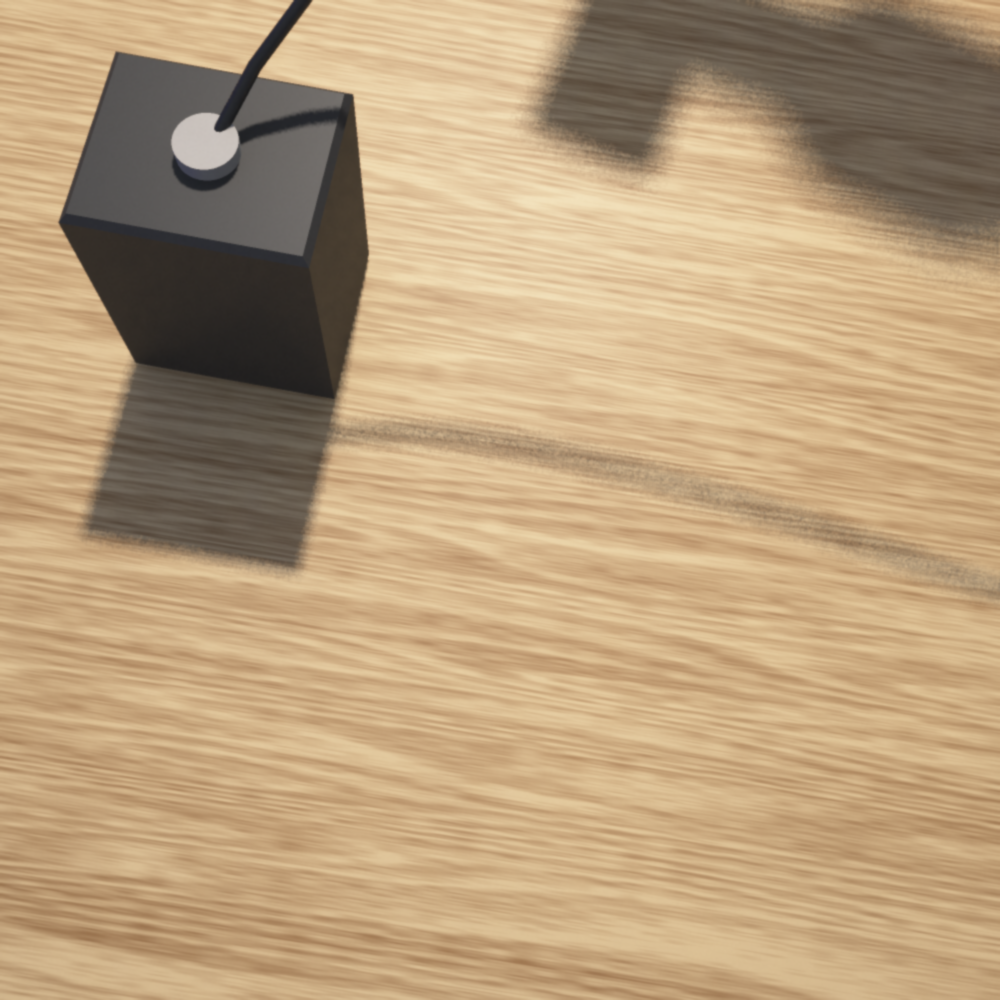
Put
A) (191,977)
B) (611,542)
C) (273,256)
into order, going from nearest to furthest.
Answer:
(273,256)
(191,977)
(611,542)

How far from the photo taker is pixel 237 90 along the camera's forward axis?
0.312 meters

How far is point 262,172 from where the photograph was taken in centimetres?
31.9

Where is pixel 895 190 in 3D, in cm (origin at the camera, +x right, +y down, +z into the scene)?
(14.2, -11.1, 43.4)

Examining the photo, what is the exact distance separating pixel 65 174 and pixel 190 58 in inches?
2.48

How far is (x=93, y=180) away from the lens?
315 millimetres

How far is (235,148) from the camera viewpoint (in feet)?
1.034

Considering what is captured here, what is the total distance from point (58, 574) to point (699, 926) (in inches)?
8.66

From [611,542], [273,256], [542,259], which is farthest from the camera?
[542,259]

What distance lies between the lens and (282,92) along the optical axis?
1.073ft

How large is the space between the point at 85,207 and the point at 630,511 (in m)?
0.186

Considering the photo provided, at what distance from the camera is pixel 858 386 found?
0.408 metres

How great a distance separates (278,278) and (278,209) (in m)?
0.018

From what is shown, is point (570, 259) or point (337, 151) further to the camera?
point (570, 259)

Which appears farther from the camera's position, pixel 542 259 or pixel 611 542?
pixel 542 259

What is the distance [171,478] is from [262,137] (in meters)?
0.117

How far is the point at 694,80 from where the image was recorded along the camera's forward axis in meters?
0.444

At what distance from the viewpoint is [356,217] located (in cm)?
37.2

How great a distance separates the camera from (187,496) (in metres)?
0.384

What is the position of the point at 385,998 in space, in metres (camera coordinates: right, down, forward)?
(-0.032, 0.140, 0.340)

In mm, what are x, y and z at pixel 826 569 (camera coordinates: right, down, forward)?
(105, 22, 387)

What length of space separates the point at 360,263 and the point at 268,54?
0.096 m

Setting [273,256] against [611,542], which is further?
[611,542]
